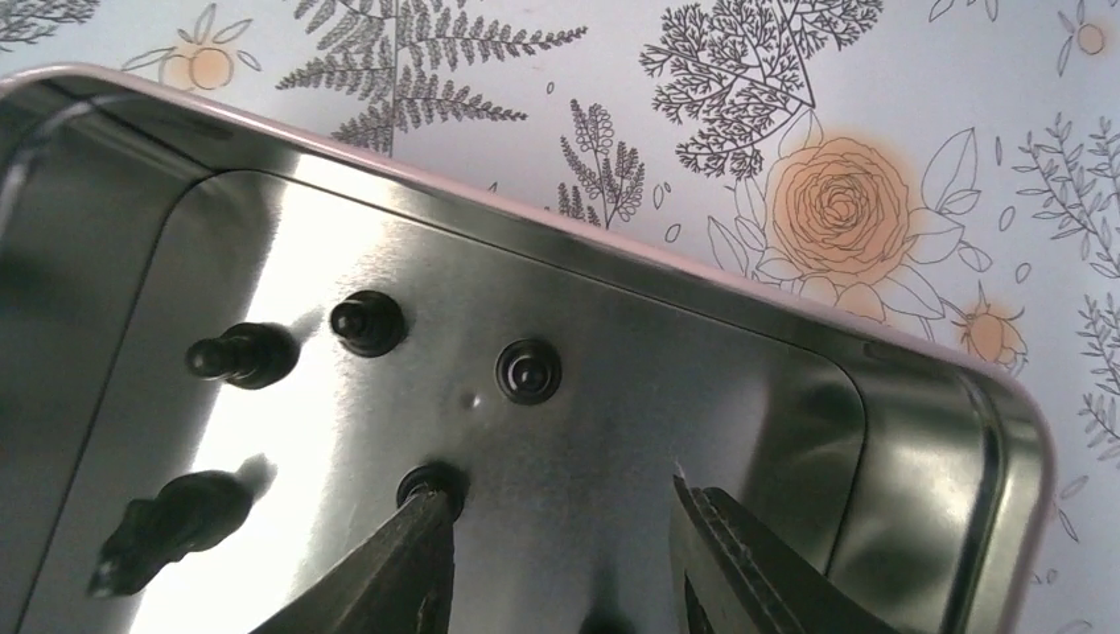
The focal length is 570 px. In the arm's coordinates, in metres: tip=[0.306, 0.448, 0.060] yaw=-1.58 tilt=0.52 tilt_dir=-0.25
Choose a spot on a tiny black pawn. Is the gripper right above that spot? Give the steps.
Tiny black pawn: pixel (367, 317)
Spot straight below the gripper: (552, 471)
Gap right in the image ≈ -0.039 m
Gap up in the image ≈ 0.036 m
Image right, in the arm's axes = (cos(yaw), sin(yaw)) = (cos(-1.58), sin(-1.58)) = (-0.009, -1.000)
Image up, in the arm's axes = (-sin(yaw), cos(yaw)) = (1.000, -0.009)
Move = gap right · image right + gap up · image up = -0.039 · (-0.009, -1.000) + 0.036 · (1.000, -0.009) = (0.036, 0.039) m
Goal = tip + move = (0.306, 0.448) + (0.036, 0.039) = (0.342, 0.487) m
Distance to move = √(0.036² + 0.039²) = 0.053 m
Lined up (within 0.02 m)? 0.053 ≥ 0.02, so no
